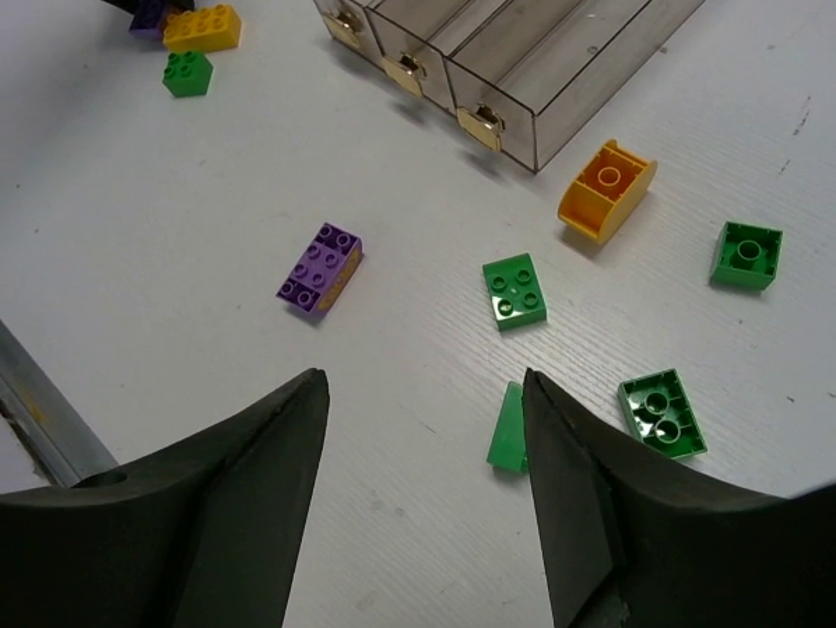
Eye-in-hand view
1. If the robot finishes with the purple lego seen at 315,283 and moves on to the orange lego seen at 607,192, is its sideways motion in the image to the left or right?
Right.
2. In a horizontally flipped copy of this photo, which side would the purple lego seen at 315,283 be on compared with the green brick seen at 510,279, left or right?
Right.
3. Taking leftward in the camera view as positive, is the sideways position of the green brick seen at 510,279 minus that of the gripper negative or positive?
Negative.
